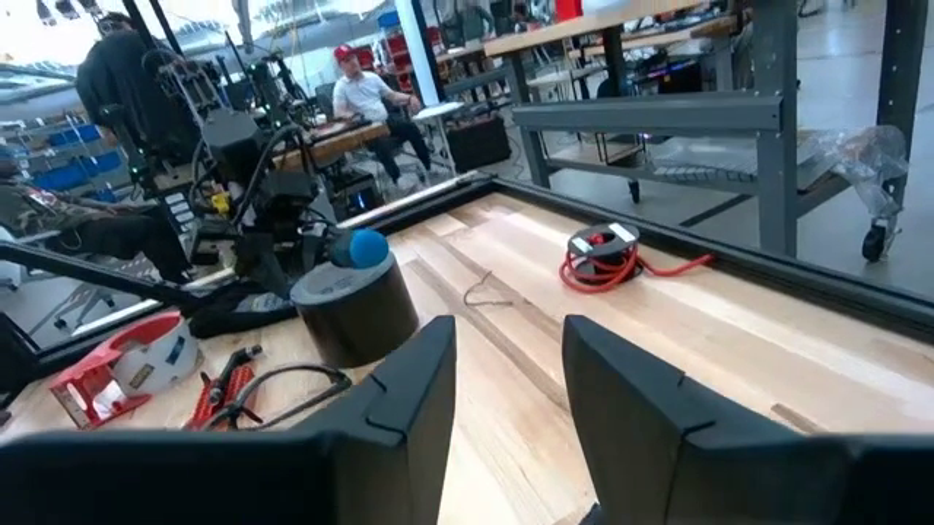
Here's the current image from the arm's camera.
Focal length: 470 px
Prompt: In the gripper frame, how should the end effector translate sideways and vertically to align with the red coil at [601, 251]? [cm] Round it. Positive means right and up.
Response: (+11, -9)

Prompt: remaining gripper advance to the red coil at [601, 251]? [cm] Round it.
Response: 31

